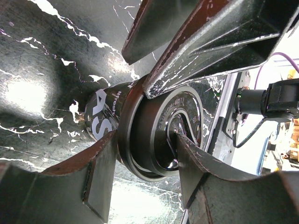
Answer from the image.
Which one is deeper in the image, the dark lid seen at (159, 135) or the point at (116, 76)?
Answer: point at (116, 76)
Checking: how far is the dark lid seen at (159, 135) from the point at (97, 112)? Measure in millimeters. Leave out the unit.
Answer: 69
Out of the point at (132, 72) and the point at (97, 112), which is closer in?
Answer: point at (97, 112)
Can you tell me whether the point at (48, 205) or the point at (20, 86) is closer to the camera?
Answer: point at (48, 205)
